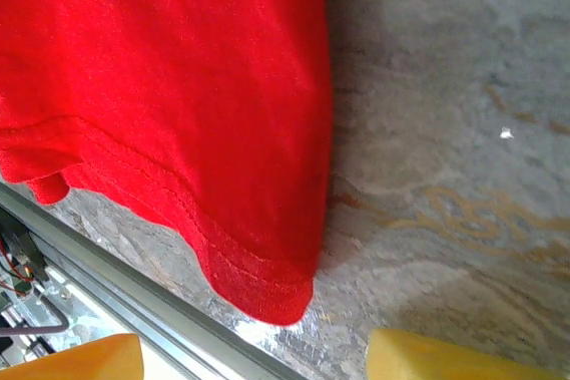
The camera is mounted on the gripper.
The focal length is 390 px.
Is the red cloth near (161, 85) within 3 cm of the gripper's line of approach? no
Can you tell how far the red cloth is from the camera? 8.7 cm
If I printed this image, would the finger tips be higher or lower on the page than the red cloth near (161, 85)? lower
